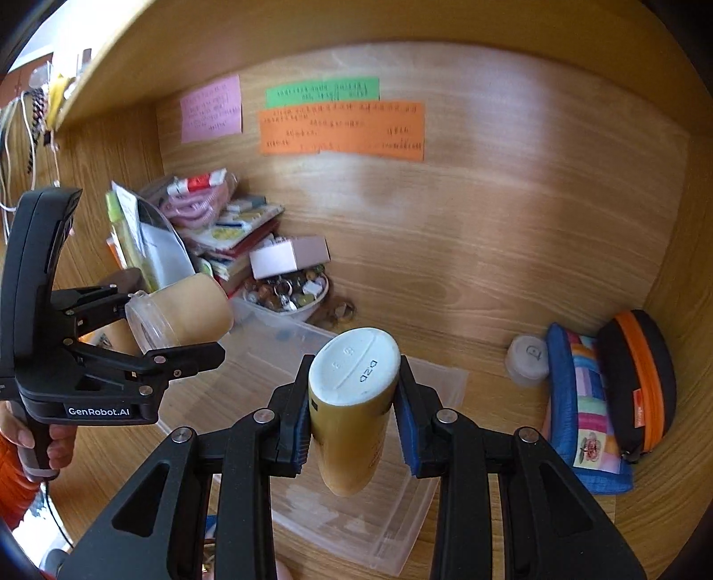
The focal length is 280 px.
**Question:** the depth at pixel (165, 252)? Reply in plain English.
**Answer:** The distance between the lens and pixel (165, 252) is 31.0 cm.

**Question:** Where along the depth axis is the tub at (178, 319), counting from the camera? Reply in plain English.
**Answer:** Seen from the camera, the tub at (178, 319) lies at a depth of 15.1 cm.

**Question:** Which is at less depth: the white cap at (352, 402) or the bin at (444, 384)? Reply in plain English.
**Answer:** Depth-wise, of the white cap at (352, 402) and the bin at (444, 384), the nearer is the white cap.

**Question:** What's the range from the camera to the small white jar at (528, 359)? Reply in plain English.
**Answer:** In camera coordinates, the small white jar at (528, 359) has a depth of 27.3 cm.

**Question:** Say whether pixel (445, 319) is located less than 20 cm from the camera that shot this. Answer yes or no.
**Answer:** no

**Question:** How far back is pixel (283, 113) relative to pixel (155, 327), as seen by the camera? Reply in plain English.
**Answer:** The additional distance from the camera to pixel (283, 113), beyond pixel (155, 327), is 13.6 cm.

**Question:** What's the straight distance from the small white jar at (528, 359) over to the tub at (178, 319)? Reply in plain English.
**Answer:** The direct distance between the small white jar at (528, 359) and the tub at (178, 319) works out to 34.8 cm.

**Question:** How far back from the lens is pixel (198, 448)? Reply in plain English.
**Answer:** The range from the camera to pixel (198, 448) is 6.1 cm.

